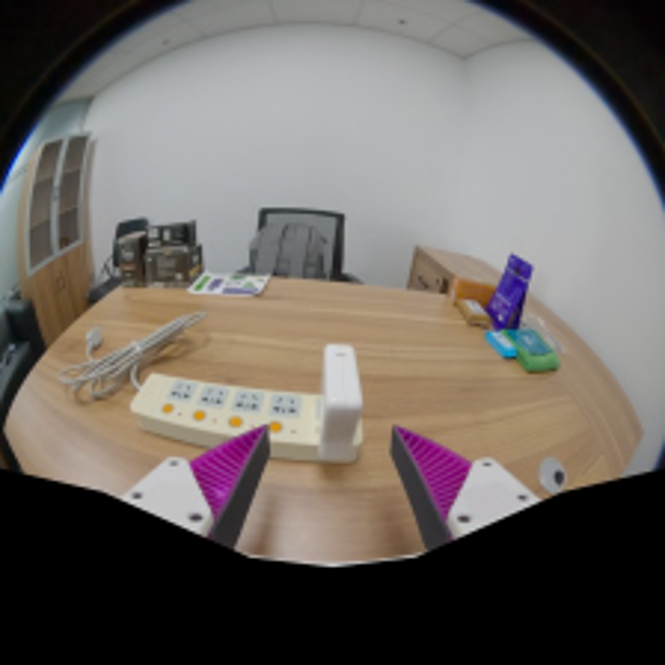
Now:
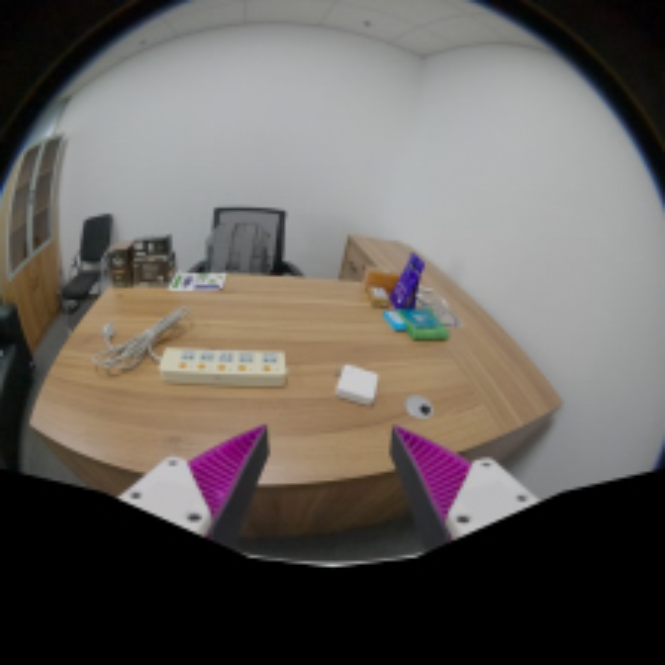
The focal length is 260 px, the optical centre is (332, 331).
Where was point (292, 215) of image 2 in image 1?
[350, 220]
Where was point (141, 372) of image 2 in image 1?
[114, 405]
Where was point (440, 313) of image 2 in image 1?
[542, 334]
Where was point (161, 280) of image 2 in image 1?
[180, 279]
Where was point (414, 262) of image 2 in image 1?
[516, 267]
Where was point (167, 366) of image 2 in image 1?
[142, 406]
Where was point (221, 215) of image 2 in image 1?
[268, 215]
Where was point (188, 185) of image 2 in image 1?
[232, 188]
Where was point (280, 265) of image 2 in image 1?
[339, 276]
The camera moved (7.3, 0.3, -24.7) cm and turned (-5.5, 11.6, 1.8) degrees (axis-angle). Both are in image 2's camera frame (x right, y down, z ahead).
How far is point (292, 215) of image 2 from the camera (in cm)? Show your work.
Same point in image 1: (350, 220)
Lens distortion: too large to triangulate
Depth ≈ 176.5 cm
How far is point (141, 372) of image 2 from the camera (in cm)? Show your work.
Same point in image 1: (114, 405)
Lens distortion: too large to triangulate
Depth ≈ 43.7 cm
